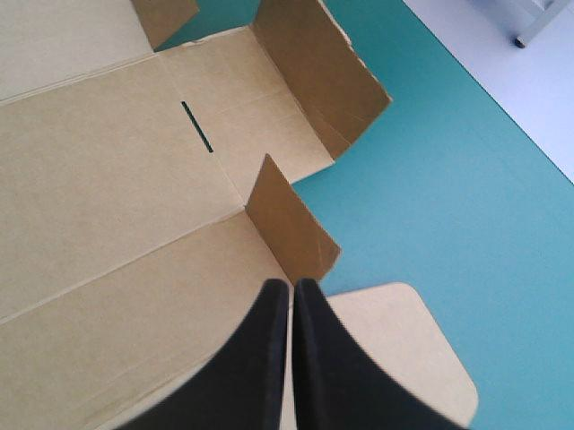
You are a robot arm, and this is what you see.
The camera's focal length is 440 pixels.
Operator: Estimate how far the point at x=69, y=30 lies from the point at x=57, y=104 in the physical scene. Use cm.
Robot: about 8.2 cm
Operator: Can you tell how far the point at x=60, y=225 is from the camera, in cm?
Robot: about 35.4 cm
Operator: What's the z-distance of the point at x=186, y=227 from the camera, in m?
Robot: about 0.376 m
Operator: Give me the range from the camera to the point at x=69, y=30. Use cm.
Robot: about 42.3 cm
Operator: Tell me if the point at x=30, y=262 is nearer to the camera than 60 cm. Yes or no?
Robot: yes
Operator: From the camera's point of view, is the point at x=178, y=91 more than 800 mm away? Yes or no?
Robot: no
